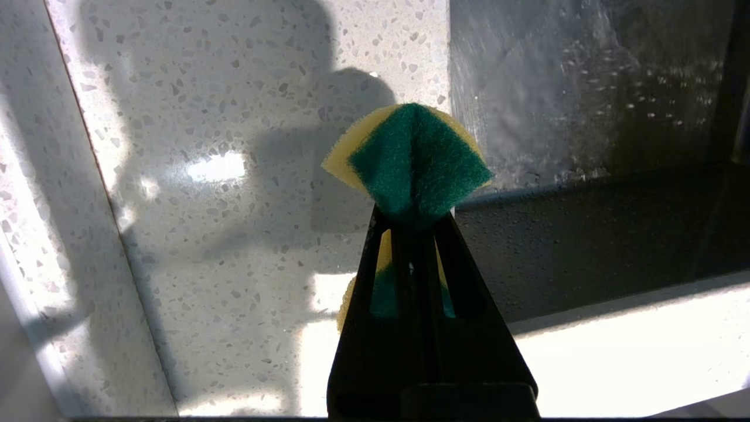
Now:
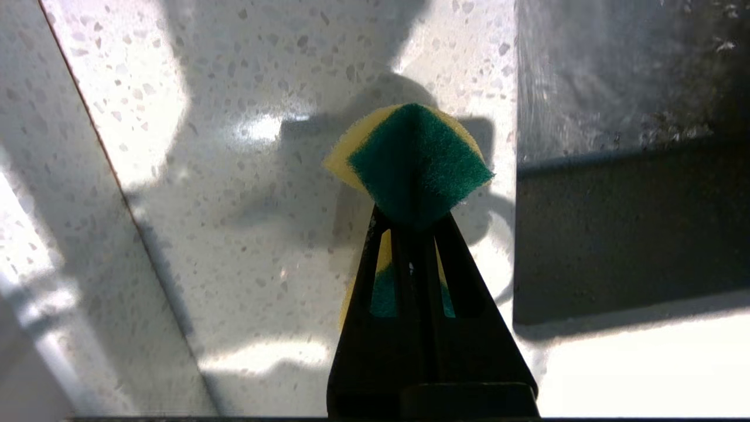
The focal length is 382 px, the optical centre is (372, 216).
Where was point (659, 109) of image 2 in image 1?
[568, 154]
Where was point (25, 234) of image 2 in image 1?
[39, 239]
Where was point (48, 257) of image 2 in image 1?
[56, 260]
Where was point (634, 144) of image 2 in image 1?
[551, 183]
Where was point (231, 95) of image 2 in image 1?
[221, 128]
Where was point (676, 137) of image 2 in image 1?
[583, 177]
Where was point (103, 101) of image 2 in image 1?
[104, 129]
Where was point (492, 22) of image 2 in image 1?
[431, 80]
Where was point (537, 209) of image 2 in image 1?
[474, 237]
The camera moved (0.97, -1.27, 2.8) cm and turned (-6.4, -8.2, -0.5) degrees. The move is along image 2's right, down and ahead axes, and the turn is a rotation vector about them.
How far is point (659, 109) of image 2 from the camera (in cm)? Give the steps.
In image 1: (568, 154)
Lens distortion: small
With the camera's turn undone = (568, 154) rotated by (6.4, 8.2, 0.5) degrees = (650, 103)
Disparity in x = 650 - 659 = -9 px, too small to triangulate
Depth by eye ≈ 36.9 cm
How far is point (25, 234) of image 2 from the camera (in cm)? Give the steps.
In image 1: (39, 239)
Lens distortion: small
With the camera's turn undone = (39, 239) rotated by (6.4, 8.2, 0.5) degrees = (125, 194)
Disparity in x = 125 - 25 = 100 px
Pixels from centre = 125 - 372 = -247 px
Depth = (focal length × move right - pixels from centre × move ahead) / disparity = (382 × 0.97 - (-247) × 2.8) / 100 = (370.54 - (-691.6)) / 100 = 1062.14 / 100 = 10.6 cm
